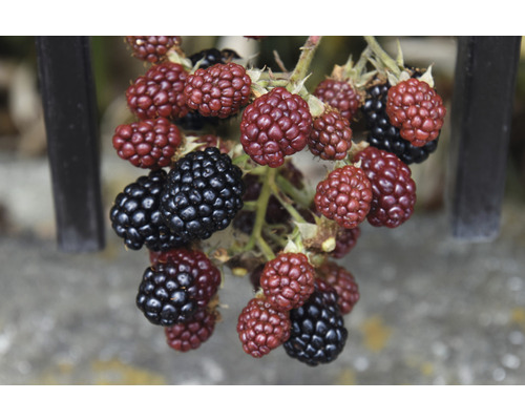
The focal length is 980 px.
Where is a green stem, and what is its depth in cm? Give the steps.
Location: (261, 216)
Endpoints: (265, 256), (268, 167)
Apparent span = √((268 - 265)² + (256 - 167)²) = 89 px
Real span ≈ 2.4 cm
Distance from the camera = focal length × real span / apparent span = 980 × 2.4 / 89 = 26.4 cm
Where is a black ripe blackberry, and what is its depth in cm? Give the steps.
Location: (202, 194)
Endpoints: (180, 235), (225, 153)
Apparent span = √((225 - 180)² + (235 - 153)²) = 94 px
Real span ≈ 2.3 cm
Distance from the camera = focal length × real span / apparent span = 980 × 2.3 / 94 = 24.0 cm
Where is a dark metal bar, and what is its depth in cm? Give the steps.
Location: (71, 141)
Endpoints: (61, 36), (82, 250)
Apparent span = √((82 - 61)² + (250 - 36)²) = 215 px
Real span ≈ 6.5 cm
Distance from the camera = focal length × real span / apparent span = 980 × 6.5 / 215 = 29.6 cm
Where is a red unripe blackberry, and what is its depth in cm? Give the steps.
Location: (387, 187)
Endpoints: (374, 147), (398, 225)
Apparent span = √((398 - 374)² + (225 - 147)²) = 82 px
Real span ≈ 2.1 cm
Distance from the camera = focal length × real span / apparent span = 980 × 2.1 / 82 = 25.1 cm
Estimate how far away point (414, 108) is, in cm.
24.5
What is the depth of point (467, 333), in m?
0.365
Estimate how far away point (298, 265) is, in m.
0.245
